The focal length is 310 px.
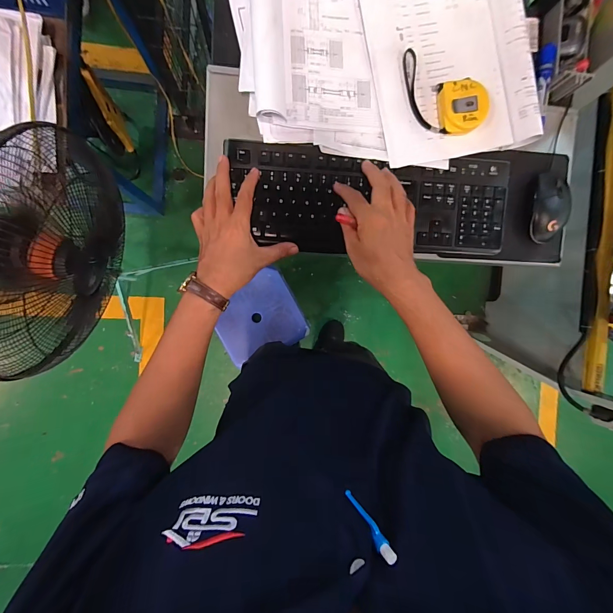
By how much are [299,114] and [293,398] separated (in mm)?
395

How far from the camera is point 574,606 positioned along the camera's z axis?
184 mm

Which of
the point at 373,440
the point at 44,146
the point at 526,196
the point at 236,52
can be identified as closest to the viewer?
the point at 373,440

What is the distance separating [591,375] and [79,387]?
2.141 metres

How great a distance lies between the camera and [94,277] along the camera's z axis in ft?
1.973

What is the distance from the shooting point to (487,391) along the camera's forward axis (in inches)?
14.77

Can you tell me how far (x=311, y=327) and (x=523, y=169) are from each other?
111.7 centimetres

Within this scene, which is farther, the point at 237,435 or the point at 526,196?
the point at 526,196

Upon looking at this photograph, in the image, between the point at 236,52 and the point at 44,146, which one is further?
the point at 44,146

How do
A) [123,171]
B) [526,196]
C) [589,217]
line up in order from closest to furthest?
[526,196] → [589,217] → [123,171]

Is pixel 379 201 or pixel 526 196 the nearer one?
pixel 379 201

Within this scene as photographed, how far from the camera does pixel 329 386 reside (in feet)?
1.410

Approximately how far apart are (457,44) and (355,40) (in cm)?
15.7

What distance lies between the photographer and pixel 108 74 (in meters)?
1.493

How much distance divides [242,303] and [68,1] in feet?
2.721

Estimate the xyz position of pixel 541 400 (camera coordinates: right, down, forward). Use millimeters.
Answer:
(1284, 513, 1721)

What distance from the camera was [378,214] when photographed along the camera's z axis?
1.317ft

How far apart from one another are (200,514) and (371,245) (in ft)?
1.071

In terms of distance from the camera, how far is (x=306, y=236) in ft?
1.584

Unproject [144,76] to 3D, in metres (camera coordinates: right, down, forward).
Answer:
(-0.767, -1.088, 1.488)

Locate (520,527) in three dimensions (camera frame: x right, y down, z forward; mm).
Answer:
(159, 164, 234)

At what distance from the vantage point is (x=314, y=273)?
1588 mm

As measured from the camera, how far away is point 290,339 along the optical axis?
39.69 inches
